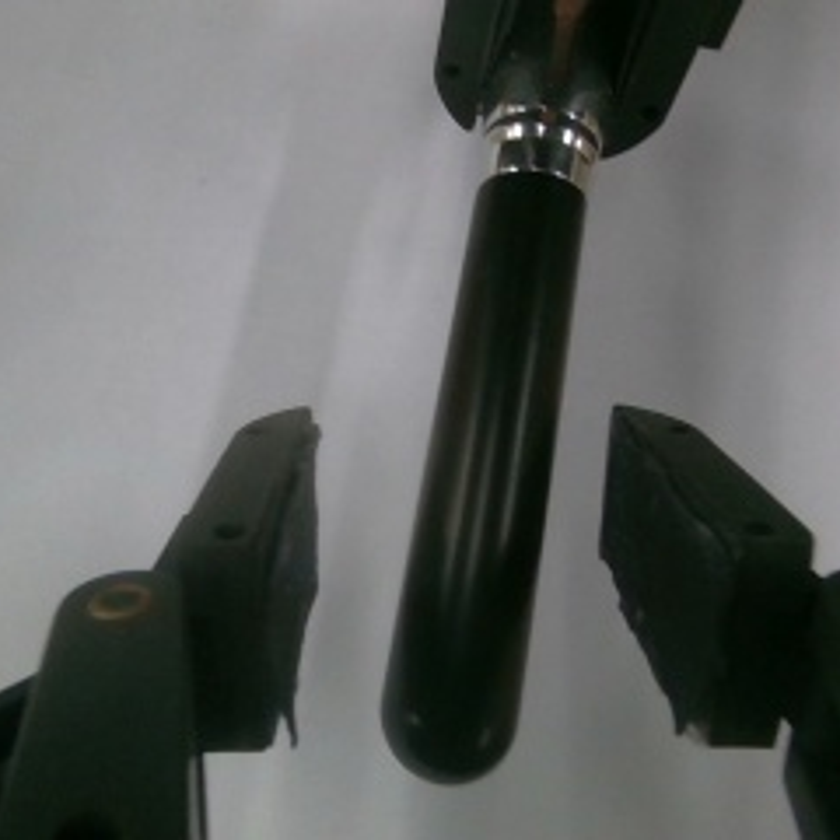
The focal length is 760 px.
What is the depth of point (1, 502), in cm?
14.4
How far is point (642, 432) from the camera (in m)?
0.095
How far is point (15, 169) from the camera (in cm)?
15.9
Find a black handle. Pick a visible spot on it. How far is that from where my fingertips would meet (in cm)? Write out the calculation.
Where the fingertips would meet: pixel (454, 471), depth ≈ 11.4 cm
Black handle: pixel (453, 691), depth ≈ 8.7 cm
Forward = object depth − fingertip depth = 8.7 − 11.4 = -2.7 cm
Right of the fingertips ≈ -0.2 cm
Down from the fingertips ≈ 2.3 cm
Total distance = √(forward² + right² + down²) = √((-2.7)² + (-0.2)² + 2.3²) = 3.6 cm
